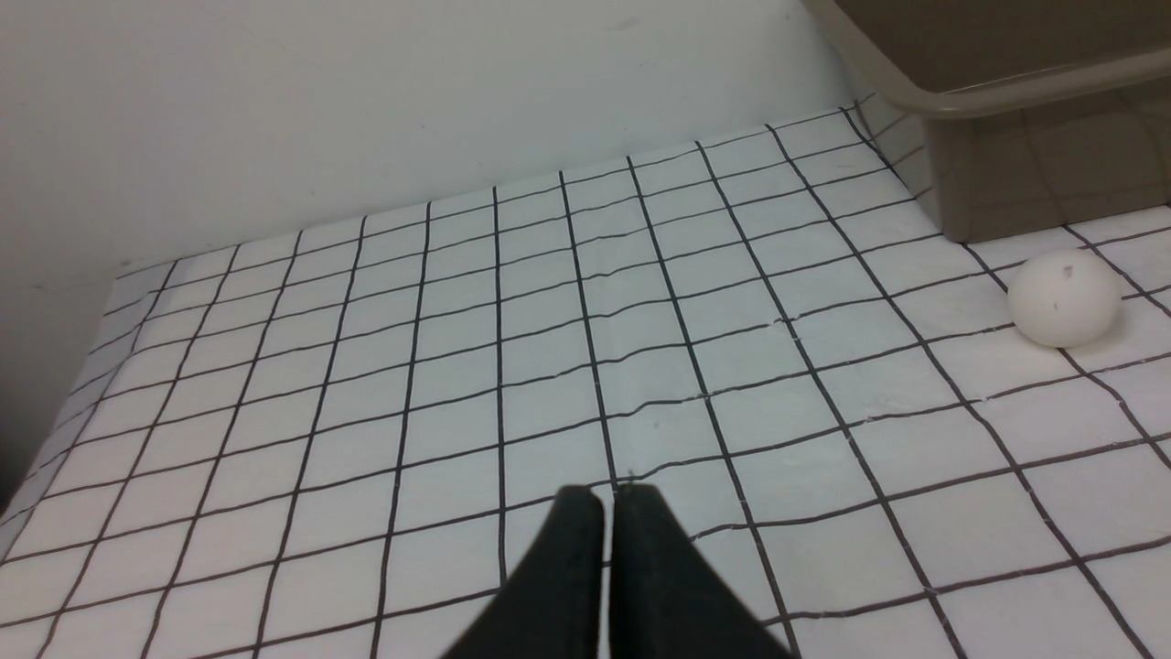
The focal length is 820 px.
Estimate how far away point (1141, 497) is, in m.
0.29
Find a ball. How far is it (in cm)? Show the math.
Position in the image: (1063, 291)
Opposite edges: (1056, 251), (1072, 346)
Size in pixels = sqrt((1072 - 1056)^2 + (346 - 251)^2) = 96 px
Physical size ≈ 4.0 cm
Depth = focal length * physical size / size in pixels = 820 * 4.0 / 96 = 34.2 cm
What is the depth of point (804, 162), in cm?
52.4
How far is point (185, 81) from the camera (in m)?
0.55
